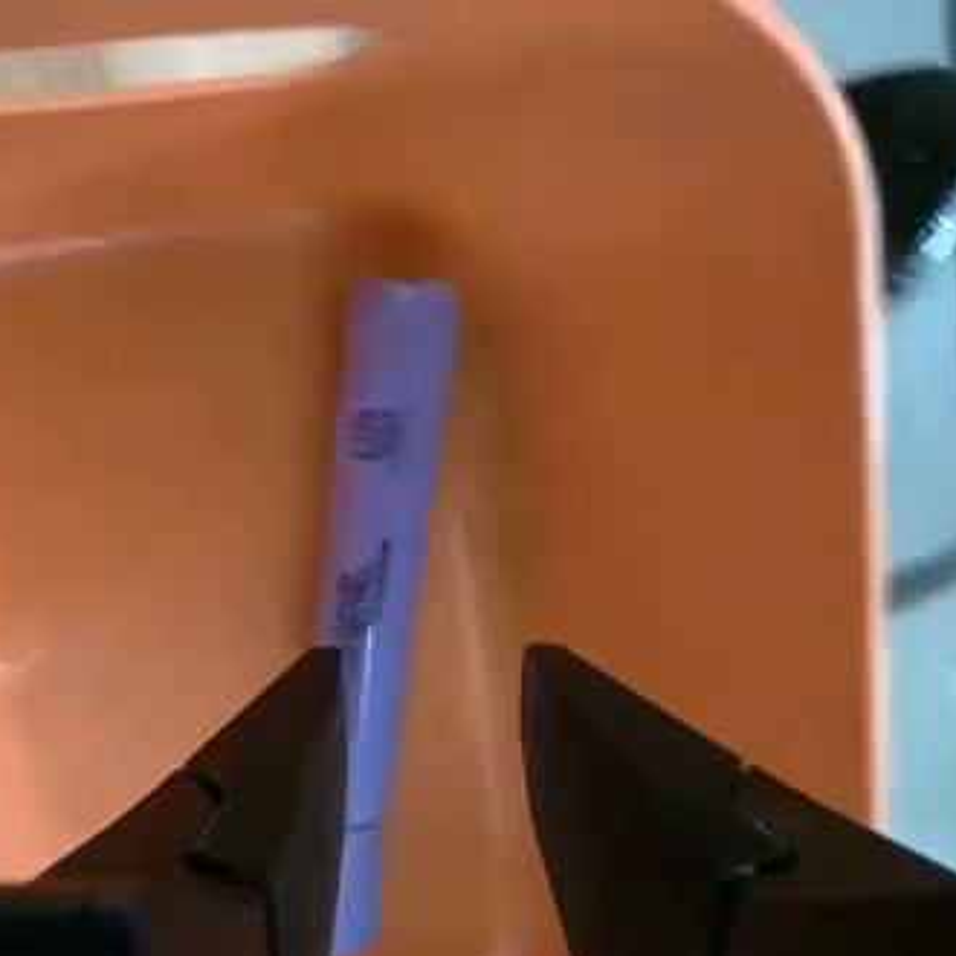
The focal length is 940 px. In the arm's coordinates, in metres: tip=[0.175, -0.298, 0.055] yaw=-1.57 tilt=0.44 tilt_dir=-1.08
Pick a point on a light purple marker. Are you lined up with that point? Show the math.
Light purple marker: pixel (375, 551)
Spot straight below the gripper: (279, 577)
Error right in the picture ≈ 0.012 m
Error up in the picture ≈ 0.006 m
Picture right, in the arm's axes = (cos(yaw), sin(yaw)) = (cos(-1.57), sin(-1.57)) = (0.001, -1.000)
Picture up, in the arm's axes = (-sin(yaw), cos(yaw)) = (1.000, 0.001)
Move = error right × picture right + error up × picture up = 0.012 × (0.001, -1.000) + 0.006 × (1.000, 0.001) = (0.006, -0.012) m
Target = tip + move = (0.175, -0.298) + (0.006, -0.012) = (0.181, -0.310) m
Distance to move = √(0.006² + (-0.012)²) = 0.013 m
Lined up (within 0.02 m)? 0.013 < 0.02, so yes
